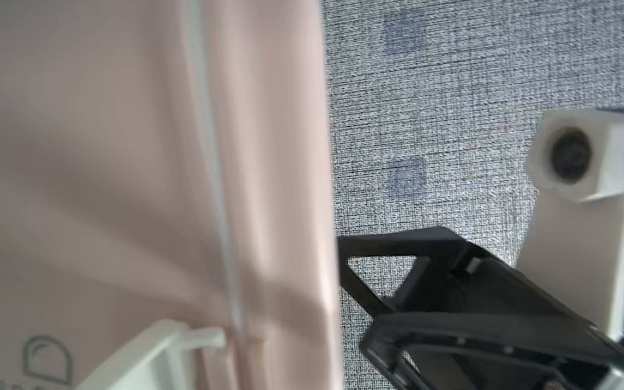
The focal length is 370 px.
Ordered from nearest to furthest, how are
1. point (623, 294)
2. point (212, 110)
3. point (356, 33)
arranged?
point (212, 110) < point (623, 294) < point (356, 33)

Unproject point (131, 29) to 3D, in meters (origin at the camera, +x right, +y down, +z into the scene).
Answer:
(-0.040, -0.034, 0.075)

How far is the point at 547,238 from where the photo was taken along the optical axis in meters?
0.177

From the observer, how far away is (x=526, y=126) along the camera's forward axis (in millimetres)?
675

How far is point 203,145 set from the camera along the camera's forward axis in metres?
0.078

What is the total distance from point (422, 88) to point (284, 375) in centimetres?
63.7

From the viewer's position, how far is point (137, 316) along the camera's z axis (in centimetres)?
8.8

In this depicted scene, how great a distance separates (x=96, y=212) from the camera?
3.37 inches

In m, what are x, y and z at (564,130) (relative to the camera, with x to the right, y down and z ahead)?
(0.096, -0.023, 0.164)

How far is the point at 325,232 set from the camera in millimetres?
88

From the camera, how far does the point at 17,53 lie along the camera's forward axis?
0.078m

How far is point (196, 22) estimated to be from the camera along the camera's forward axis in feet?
0.236

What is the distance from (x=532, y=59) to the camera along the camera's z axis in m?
0.671

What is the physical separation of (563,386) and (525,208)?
60.8 centimetres

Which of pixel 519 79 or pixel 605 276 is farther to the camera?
pixel 519 79

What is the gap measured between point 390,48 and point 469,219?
0.997 feet

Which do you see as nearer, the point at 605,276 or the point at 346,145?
the point at 605,276

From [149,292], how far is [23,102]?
0.178 feet

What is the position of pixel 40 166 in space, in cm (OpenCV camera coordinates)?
(-7.0, -0.7, 8.4)

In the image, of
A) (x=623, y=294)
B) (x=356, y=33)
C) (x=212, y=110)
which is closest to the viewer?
(x=212, y=110)

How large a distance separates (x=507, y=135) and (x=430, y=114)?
127 mm

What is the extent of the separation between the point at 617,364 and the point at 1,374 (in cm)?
19.3
